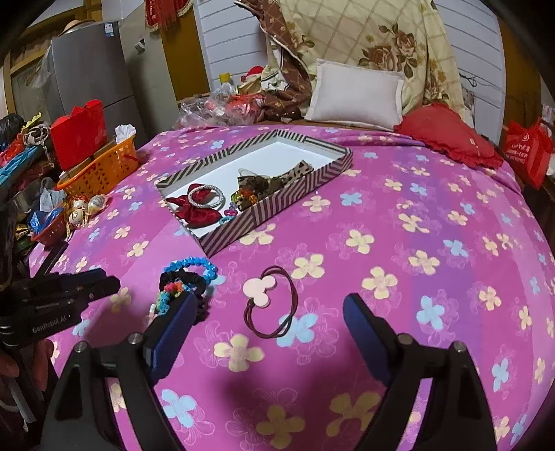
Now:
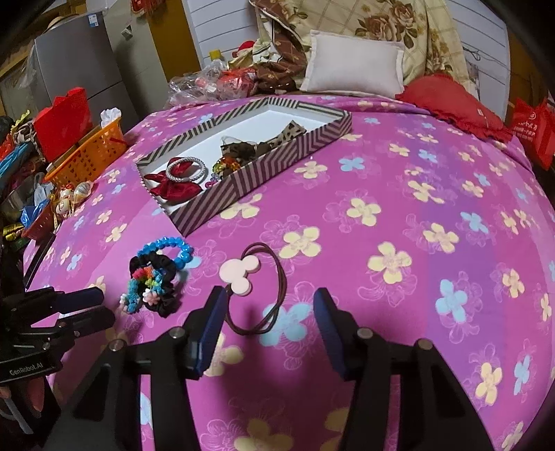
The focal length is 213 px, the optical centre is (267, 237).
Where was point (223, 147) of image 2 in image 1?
[239, 179]
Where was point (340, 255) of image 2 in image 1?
[340, 277]
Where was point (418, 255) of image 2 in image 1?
[403, 277]
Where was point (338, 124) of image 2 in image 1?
[340, 162]
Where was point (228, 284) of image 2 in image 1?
[250, 299]
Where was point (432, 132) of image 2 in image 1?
[425, 164]
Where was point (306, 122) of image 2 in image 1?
[312, 159]
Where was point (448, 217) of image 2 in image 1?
[431, 245]
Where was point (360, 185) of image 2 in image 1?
[357, 219]
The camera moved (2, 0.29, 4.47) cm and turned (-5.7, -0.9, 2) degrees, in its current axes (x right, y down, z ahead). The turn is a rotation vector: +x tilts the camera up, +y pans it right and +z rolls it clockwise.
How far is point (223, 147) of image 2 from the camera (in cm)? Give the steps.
Same point in image 1: (239, 179)
Lens distortion: too large to triangulate
Depth by eye ≈ 29.0 cm
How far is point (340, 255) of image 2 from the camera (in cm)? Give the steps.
Same point in image 1: (340, 277)
Lens distortion: small
Without the rotation = (340, 277) rotated by (5.7, 0.9, -2) degrees = (344, 253)
Shift in x = 344 - 340 = 4 px, too small to triangulate
Depth by eye ≈ 17.5 cm
